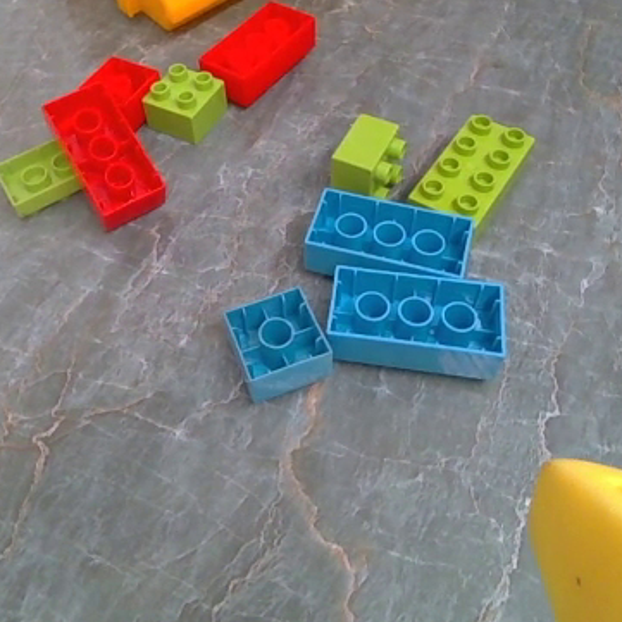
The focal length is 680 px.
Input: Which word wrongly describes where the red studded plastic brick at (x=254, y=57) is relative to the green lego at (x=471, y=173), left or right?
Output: Right.
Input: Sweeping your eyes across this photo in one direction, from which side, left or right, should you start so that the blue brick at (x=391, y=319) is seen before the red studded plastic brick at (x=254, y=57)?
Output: Right.
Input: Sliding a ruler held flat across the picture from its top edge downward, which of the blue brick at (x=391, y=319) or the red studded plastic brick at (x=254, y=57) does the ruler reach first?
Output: The red studded plastic brick.
